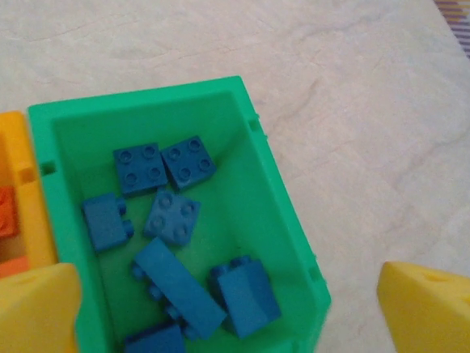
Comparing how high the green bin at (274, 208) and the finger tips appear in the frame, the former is higher.
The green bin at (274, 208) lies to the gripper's right.
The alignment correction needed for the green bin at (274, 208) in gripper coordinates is 2.8 centimeters to the right and 3.2 centimeters down.
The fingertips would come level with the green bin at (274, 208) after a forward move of 8.2 centimeters.
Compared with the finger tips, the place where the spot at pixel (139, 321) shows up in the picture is lower.
